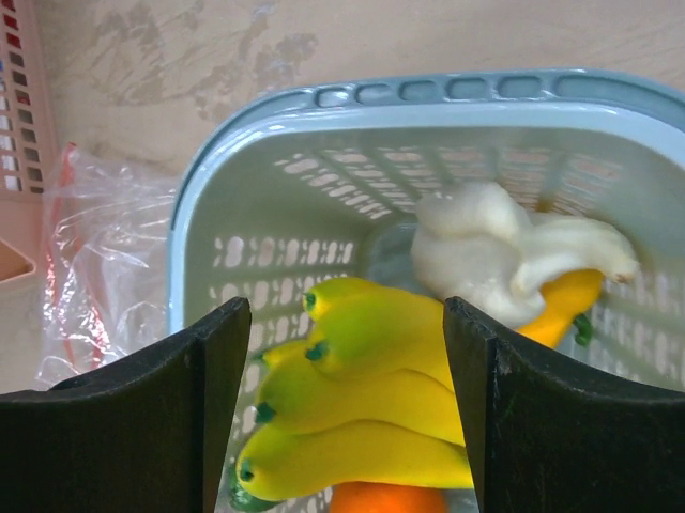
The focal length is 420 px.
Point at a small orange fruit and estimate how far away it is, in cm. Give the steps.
Pixel: (353, 497)
Edge pixels: (333, 497), (443, 497)
Size in the image = 443 - 333 = 110 px
Physical size: about 6.2 cm
Depth = focal length * physical size / size in the image = 420 * 6.2 / 110 = 23.7 cm
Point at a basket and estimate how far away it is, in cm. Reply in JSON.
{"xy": [298, 197], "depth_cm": 20.6}
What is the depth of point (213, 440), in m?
0.11
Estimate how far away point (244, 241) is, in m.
0.20
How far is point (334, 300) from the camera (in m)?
0.18
